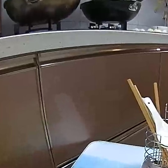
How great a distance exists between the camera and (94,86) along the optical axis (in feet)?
1.989

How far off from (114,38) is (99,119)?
272 millimetres

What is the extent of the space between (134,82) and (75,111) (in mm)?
280

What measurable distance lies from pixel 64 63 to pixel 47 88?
79 millimetres

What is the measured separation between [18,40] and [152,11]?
1561 millimetres

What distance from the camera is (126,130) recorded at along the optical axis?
0.744 meters

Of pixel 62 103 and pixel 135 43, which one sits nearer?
pixel 62 103

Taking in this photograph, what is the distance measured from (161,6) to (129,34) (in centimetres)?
135.9

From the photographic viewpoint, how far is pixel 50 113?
0.519 meters

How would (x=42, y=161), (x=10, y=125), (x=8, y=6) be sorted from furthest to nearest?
(x=8, y=6) → (x=42, y=161) → (x=10, y=125)

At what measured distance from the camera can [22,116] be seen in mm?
467

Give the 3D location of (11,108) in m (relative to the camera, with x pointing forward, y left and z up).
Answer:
(0.445, 0.178, -0.049)

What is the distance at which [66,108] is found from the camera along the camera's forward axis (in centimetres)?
55.2

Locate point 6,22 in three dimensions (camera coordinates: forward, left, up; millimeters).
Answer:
(870, 390, 306)

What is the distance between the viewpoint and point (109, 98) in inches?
25.72

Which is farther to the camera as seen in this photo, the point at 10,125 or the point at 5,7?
the point at 5,7

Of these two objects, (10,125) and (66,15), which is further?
(66,15)

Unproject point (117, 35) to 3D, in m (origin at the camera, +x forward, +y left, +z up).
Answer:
(0.613, -0.101, 0.158)

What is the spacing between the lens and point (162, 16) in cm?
175.9

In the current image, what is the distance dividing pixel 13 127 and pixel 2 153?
7.2 cm

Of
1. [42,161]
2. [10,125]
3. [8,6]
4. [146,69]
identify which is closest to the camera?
[10,125]

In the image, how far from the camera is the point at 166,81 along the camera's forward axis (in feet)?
2.909

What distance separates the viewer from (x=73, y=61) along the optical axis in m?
0.539
